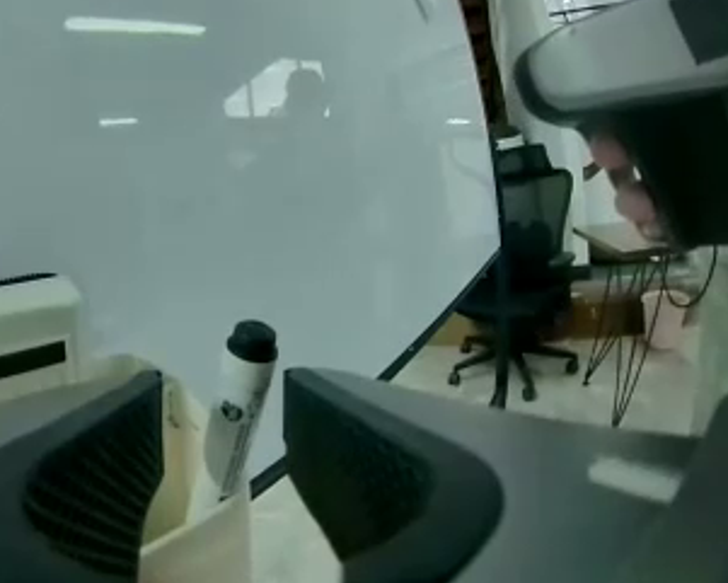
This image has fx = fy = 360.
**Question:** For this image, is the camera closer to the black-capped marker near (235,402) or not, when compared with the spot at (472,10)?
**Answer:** yes

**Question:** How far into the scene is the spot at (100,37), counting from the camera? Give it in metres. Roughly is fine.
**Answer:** 0.13 m

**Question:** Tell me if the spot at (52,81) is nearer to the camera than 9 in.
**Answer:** yes

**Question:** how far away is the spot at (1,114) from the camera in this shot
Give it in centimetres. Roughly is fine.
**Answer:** 9 cm

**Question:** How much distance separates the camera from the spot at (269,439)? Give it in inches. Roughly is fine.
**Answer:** 11 in

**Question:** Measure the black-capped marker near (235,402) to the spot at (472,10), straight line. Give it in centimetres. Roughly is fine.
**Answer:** 350 cm

